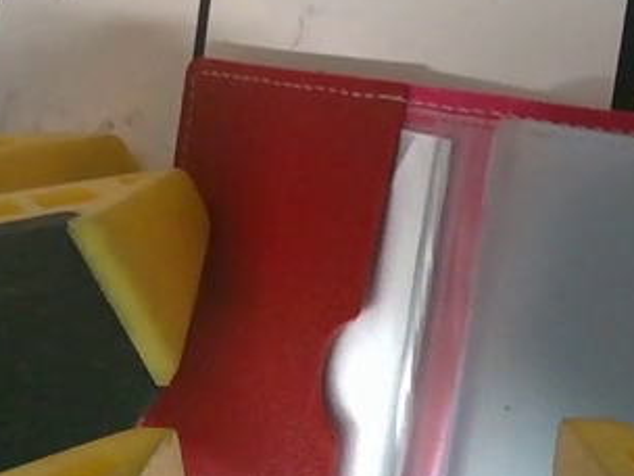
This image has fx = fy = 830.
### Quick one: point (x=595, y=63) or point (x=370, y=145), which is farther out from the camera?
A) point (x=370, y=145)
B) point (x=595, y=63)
A

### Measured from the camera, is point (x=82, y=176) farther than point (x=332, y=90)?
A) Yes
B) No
A

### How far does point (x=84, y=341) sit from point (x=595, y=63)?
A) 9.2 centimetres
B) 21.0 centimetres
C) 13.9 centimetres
A

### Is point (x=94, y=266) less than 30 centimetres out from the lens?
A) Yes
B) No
A

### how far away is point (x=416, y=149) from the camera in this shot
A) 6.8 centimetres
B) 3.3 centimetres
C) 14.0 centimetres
C

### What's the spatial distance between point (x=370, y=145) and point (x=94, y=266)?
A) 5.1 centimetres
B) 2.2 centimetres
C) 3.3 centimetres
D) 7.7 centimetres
A

